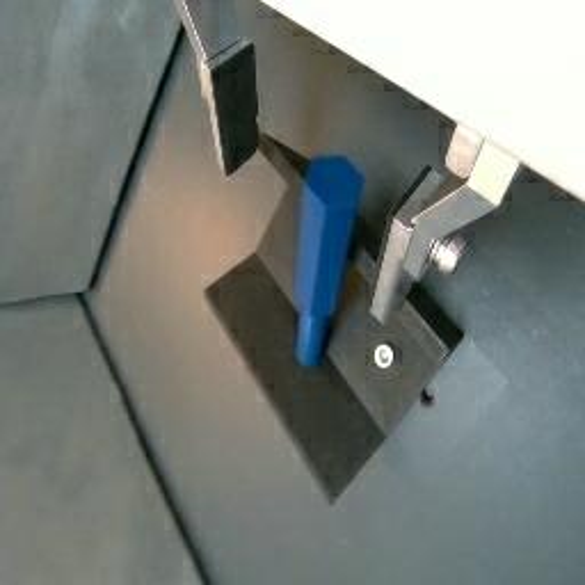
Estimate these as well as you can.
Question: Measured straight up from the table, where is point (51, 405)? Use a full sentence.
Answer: Relative to the table, the height of point (51, 405) is 44 mm.

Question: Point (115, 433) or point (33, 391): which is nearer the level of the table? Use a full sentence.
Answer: Of point (115, 433) and point (33, 391), point (115, 433) is lower.

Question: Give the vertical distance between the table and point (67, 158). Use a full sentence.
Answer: Point (67, 158) is 41 mm above the table.

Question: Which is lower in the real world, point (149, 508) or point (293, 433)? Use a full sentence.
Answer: Of point (149, 508) and point (293, 433), point (149, 508) is lower.

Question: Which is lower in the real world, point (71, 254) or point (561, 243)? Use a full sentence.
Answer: The one that's lower is point (561, 243).

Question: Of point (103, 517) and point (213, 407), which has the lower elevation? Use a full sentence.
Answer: The one that's lower is point (213, 407).

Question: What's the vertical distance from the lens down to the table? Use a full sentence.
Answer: The camera is 199 mm above the table.

